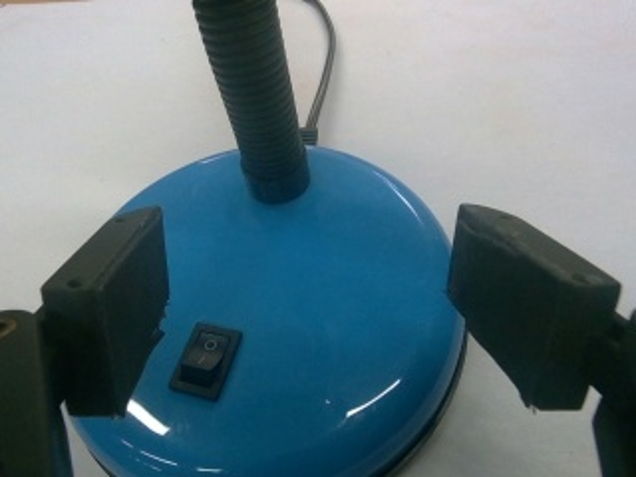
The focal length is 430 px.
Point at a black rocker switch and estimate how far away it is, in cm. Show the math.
Location: (209, 352)
Edges: (193, 392), (218, 329)
Apparent size = sqrt((218 - 193)^2 + (392 - 329)^2) = 68 px
Actual size: about 1.9 cm
Distance from the camera = focal length * actual size / apparent size = 430 * 1.9 / 68 = 12.0 cm
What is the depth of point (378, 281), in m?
0.133
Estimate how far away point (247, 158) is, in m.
0.149
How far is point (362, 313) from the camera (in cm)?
12.6
